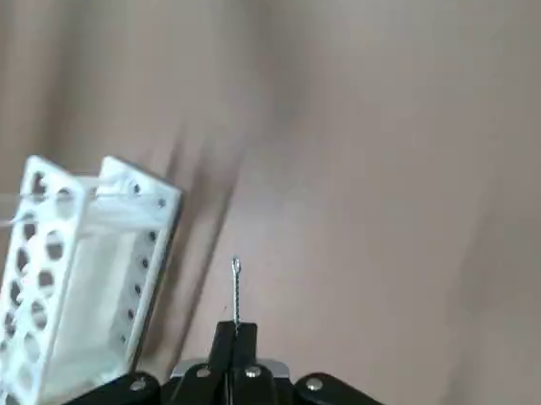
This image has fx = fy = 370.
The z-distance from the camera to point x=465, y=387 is 9 in.
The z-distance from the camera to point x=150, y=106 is 13 in.
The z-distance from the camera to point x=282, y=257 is 11 in.
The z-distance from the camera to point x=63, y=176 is 10 in.
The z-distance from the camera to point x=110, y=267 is 13 in.
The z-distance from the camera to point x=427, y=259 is 9 in.
